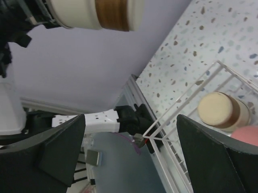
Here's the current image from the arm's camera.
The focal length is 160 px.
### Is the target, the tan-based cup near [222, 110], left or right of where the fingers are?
right

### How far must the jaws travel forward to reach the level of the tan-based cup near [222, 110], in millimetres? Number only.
83

